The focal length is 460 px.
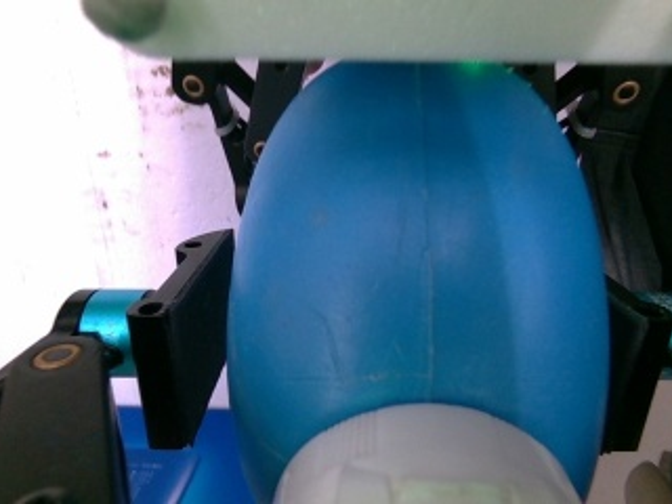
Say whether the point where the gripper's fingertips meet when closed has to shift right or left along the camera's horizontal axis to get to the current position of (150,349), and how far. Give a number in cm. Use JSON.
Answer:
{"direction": "left", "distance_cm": 4.0}

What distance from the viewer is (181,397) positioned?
3.07 inches

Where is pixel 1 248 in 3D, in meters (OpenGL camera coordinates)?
(-0.222, 0.002, -0.299)

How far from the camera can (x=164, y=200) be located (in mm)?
286

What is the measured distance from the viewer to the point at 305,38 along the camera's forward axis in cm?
3.8

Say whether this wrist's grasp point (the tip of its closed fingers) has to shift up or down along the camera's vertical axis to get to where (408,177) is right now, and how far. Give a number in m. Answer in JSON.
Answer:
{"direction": "up", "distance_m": 0.017}

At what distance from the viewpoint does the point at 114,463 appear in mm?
50

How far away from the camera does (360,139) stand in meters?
0.061

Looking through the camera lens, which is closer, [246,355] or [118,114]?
[246,355]

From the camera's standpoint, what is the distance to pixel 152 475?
0.899 feet

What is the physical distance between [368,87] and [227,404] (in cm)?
30.9

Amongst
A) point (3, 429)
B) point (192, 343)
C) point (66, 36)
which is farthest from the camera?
point (66, 36)

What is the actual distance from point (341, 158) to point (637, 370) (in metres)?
0.060

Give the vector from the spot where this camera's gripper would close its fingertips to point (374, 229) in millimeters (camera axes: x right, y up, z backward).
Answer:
(-5, 10, 56)

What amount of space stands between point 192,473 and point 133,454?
1.79 inches

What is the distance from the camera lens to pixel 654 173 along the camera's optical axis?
0.317 meters

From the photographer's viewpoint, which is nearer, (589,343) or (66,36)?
(589,343)

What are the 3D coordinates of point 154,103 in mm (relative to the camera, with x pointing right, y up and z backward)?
(-107, 87, -268)

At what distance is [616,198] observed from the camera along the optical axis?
0.360m

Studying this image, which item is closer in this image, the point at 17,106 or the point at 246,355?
the point at 246,355

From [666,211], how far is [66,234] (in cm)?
40.5

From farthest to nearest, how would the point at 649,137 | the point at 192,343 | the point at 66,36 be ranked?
1. the point at 649,137
2. the point at 66,36
3. the point at 192,343

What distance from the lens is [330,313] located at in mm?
56

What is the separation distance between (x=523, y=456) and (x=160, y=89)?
0.903 feet

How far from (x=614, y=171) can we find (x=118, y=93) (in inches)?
14.13

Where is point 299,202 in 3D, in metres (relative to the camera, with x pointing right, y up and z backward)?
(-0.005, 0.007, -0.060)

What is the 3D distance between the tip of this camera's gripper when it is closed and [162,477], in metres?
0.233
